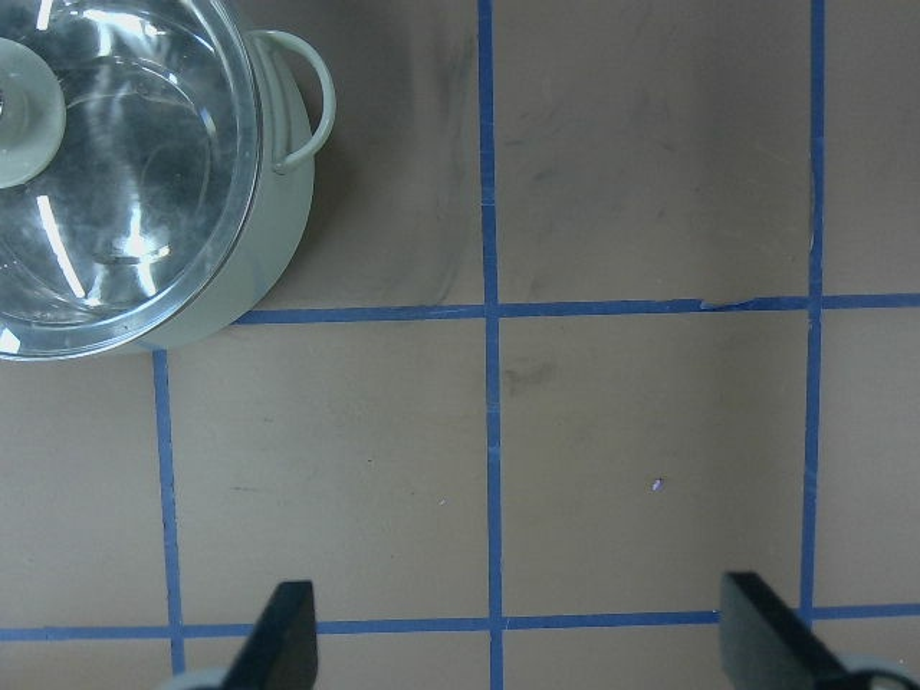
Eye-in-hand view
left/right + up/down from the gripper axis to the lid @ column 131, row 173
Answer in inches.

It's 8 in left and 6 in up in the gripper's frame.

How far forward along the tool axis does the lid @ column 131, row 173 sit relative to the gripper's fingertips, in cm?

Approximately 26 cm.

